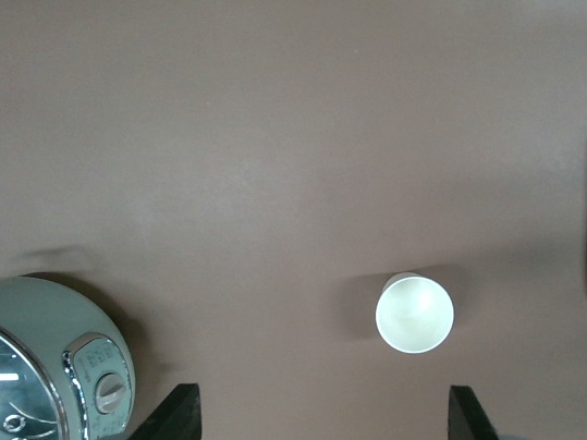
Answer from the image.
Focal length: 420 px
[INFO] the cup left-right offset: Right by 8.1 cm.
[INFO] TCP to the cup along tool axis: 30.7 cm.
